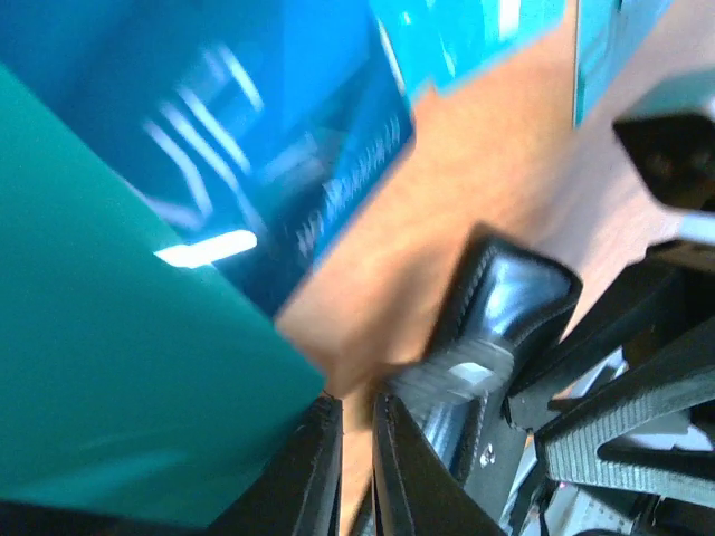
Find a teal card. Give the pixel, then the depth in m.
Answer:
[113,369], 0.054 m

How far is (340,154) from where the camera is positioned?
0.069 meters

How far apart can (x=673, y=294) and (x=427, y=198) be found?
11.8 centimetres

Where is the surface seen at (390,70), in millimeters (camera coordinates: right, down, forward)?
(6, -31, 70)

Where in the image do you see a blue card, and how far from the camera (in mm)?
(256,133), 55 mm

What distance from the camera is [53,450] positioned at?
0.052 m

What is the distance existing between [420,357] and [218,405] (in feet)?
0.217

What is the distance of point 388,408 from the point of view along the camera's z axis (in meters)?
0.085

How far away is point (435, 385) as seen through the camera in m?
0.115

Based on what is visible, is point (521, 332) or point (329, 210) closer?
point (329, 210)

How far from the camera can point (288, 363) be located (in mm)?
79

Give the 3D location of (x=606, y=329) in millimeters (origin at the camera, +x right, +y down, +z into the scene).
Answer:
(88, 23, 151)

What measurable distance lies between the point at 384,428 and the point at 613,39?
14.1 cm

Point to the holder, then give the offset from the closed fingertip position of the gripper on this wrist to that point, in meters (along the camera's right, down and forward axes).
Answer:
(508, 296), offset (0.045, -0.024, 0.034)

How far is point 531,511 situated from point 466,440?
0.273 m

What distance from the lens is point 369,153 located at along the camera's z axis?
0.074 meters

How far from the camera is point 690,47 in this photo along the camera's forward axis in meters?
0.216

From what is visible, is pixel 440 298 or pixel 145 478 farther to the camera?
pixel 440 298

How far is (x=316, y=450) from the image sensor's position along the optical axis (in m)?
0.069
